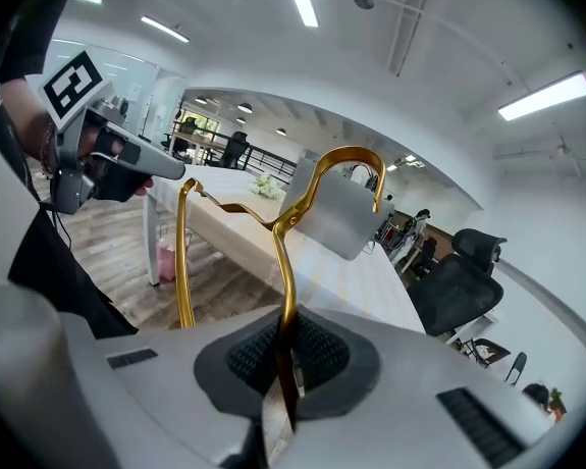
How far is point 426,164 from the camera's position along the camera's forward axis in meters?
2.33

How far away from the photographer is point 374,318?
32.4 centimetres

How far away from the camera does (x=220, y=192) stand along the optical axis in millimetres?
597

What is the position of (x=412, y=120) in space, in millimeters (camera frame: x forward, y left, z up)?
(2011, -2231, 2085)

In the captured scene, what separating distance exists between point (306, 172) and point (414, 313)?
0.60 meters

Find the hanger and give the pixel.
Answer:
[282, 256]

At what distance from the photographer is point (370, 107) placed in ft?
7.20

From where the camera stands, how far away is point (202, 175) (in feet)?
2.22

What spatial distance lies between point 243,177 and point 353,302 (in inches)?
39.17

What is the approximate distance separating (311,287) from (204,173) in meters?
0.78

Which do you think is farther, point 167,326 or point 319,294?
point 167,326

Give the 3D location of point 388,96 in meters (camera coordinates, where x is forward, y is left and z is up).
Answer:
(1.989, -1.817, 2.574)

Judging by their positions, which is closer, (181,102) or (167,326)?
(167,326)

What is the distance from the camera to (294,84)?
7.906 feet

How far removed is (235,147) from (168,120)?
3.55m

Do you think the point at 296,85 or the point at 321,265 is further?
the point at 296,85

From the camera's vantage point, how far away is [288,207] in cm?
57.8

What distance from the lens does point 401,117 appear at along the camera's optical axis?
2.07 metres
